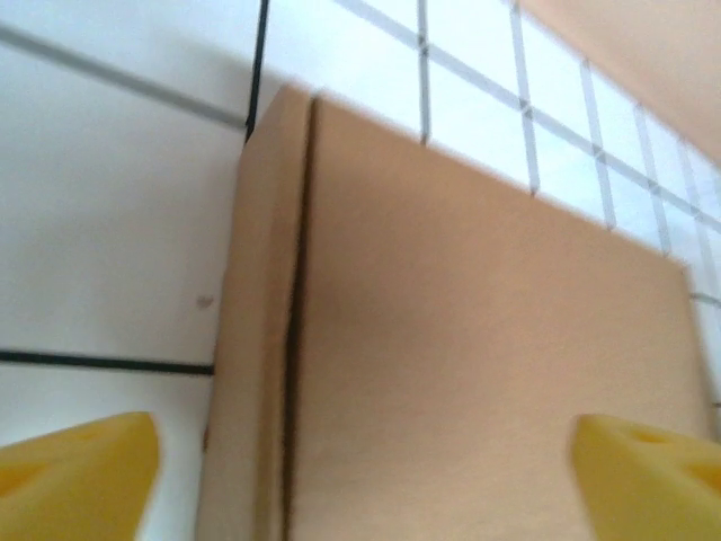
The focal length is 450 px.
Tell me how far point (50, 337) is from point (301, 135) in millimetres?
95

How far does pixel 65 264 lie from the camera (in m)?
0.137

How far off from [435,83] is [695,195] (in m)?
0.398

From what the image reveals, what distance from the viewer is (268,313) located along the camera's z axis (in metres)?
0.116

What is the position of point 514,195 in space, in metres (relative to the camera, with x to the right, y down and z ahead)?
(0.066, -0.033, 0.190)

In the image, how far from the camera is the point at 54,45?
150 millimetres

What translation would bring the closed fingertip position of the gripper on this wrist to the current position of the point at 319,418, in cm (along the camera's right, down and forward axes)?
(-1.1, 0.3, 2.1)

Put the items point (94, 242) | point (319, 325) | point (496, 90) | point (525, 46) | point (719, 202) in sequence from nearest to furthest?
point (319, 325) → point (94, 242) → point (496, 90) → point (525, 46) → point (719, 202)

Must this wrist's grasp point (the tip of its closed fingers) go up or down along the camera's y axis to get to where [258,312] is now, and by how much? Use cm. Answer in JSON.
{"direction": "up", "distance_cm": 2.3}

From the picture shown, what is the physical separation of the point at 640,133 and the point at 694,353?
10.56 inches

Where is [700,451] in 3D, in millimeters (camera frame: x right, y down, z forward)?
(57, 30, 74)

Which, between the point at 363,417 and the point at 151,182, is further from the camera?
the point at 151,182

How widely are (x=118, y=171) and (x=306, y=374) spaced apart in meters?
0.099

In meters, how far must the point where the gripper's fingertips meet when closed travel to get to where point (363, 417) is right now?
0.030

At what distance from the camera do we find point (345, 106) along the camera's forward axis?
0.145 m

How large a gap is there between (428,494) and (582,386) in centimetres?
9.8

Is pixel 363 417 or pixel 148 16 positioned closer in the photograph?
pixel 363 417

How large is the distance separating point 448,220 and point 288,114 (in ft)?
0.221

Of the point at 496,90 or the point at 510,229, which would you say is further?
the point at 496,90

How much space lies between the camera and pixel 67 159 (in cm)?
14.4

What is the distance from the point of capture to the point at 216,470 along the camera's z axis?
0.131m

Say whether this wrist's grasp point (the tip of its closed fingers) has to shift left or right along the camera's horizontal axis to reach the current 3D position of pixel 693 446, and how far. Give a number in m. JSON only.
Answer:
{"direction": "right", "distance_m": 0.055}

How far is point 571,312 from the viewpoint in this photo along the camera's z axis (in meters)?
0.198

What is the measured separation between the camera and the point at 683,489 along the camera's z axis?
0.211 ft

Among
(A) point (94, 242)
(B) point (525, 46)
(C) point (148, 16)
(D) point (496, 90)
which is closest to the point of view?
(A) point (94, 242)

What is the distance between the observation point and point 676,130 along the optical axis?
52.6cm

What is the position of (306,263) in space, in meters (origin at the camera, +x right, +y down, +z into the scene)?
(-0.014, -0.003, 0.124)
